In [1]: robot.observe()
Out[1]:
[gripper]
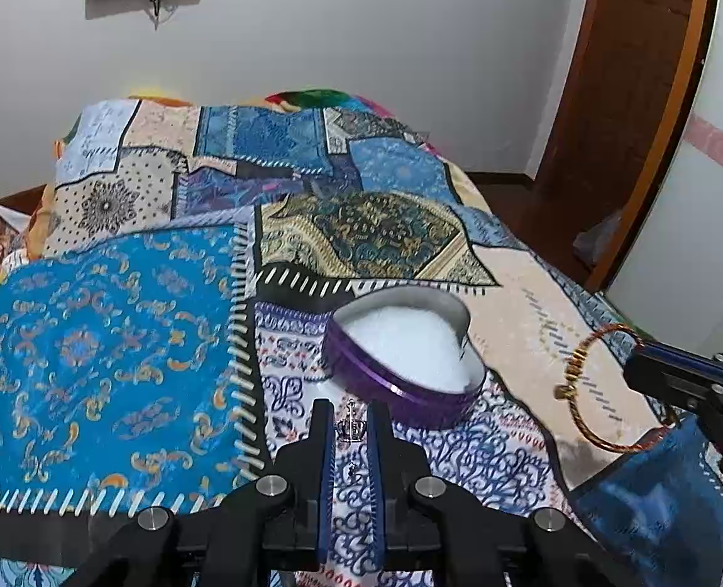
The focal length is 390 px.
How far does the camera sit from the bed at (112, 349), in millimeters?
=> 215 mm
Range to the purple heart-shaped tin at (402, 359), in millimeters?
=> 227 mm
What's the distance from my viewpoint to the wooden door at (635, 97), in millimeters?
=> 1336 mm
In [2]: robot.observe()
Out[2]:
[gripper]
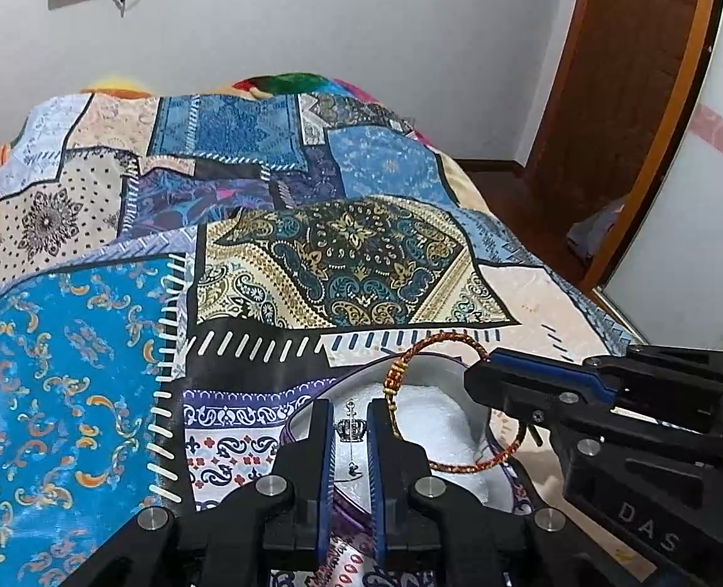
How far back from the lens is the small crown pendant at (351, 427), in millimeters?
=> 161 mm
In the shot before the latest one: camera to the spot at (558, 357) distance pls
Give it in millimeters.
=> 304 mm
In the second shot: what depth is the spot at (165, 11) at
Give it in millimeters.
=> 878 mm
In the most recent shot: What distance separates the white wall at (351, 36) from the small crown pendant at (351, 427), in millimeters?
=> 1509 mm
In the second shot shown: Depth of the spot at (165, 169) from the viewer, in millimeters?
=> 447 mm
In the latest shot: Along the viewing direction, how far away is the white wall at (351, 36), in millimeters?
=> 1246 mm
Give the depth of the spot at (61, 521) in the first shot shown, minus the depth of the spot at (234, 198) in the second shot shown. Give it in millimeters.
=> -227 mm
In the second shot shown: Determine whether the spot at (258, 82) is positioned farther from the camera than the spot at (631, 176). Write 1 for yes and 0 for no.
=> 0
